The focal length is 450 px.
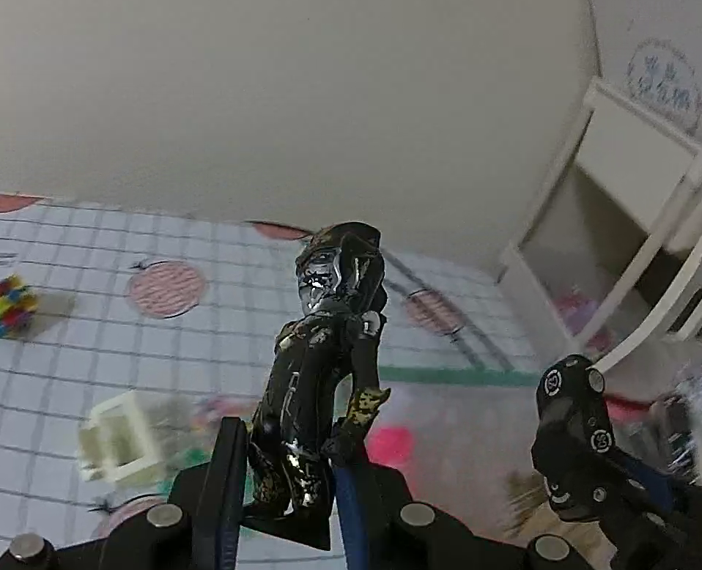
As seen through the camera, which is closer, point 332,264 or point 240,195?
point 332,264

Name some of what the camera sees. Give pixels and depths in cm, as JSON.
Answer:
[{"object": "multicoloured ball", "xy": [4, 311], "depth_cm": 22.0}, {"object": "tray", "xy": [462, 376], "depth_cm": 33.0}, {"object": "glossy black figurine", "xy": [323, 376], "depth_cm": 11.4}]

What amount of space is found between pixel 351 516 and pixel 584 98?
554 mm

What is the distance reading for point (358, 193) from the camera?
482 mm

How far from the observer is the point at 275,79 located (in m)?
0.379

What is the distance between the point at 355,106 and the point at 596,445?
1.186ft

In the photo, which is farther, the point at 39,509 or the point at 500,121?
the point at 500,121

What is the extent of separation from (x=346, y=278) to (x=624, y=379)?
422mm

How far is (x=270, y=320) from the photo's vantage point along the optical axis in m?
0.338

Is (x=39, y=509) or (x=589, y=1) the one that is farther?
(x=589, y=1)

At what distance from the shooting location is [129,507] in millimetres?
194

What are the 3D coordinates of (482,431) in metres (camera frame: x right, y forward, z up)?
(0.104, 0.324, -0.109)

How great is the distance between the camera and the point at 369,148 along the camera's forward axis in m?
0.452

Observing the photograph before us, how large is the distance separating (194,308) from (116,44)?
0.239 meters

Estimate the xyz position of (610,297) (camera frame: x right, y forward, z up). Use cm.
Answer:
(28.2, 43.0, -0.9)

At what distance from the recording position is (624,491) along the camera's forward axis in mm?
158

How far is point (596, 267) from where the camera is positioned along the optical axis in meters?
0.671

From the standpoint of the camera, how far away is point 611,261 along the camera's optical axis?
2.200 ft
